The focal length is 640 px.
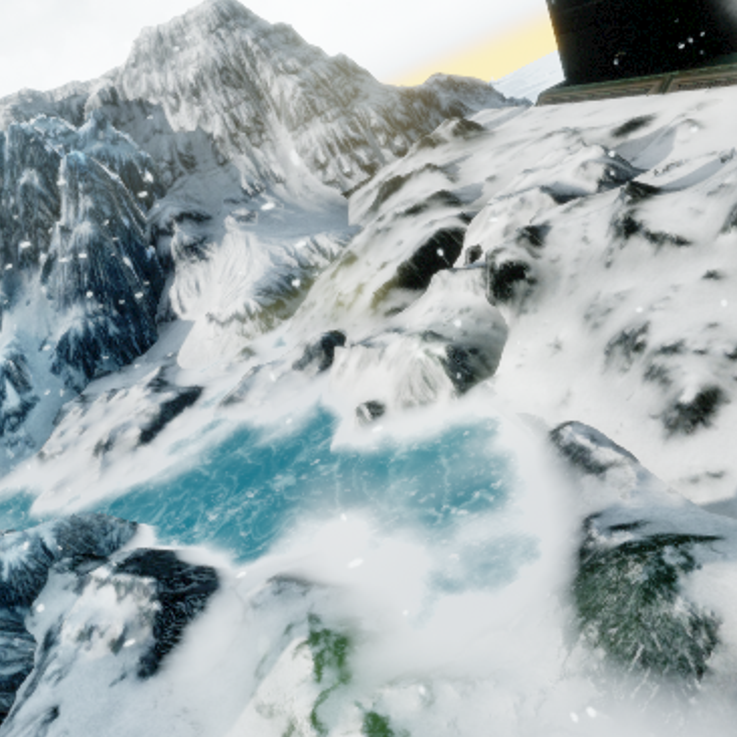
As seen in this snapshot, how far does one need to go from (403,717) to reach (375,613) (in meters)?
0.95

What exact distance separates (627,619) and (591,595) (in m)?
0.31

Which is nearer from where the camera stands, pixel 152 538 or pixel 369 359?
pixel 152 538

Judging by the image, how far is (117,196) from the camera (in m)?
13.9

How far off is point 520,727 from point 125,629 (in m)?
3.22

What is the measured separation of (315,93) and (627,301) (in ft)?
37.3

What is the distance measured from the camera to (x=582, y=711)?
3.52m

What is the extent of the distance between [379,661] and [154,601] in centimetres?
207

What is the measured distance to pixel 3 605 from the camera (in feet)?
19.5

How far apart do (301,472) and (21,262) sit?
33.3 feet

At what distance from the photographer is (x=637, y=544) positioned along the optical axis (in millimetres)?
3917

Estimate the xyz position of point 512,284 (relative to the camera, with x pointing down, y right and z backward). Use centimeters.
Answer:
(-89, 154, -704)

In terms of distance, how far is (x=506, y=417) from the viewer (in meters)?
6.12

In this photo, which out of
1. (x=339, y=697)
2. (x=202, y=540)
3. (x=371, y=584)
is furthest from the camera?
(x=202, y=540)

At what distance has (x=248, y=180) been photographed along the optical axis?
47.7 ft

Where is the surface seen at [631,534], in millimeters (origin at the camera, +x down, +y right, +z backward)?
(1061, 1660, -4115)

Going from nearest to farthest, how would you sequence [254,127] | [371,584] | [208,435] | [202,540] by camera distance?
[371,584], [202,540], [208,435], [254,127]

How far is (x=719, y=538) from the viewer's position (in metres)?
3.92

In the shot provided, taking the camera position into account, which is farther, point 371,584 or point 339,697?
point 371,584

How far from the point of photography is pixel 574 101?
1218cm

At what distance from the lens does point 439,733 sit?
3617 millimetres

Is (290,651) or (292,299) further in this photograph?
(292,299)

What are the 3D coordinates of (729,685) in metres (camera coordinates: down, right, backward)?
(1.59, 1.80, -3.23)
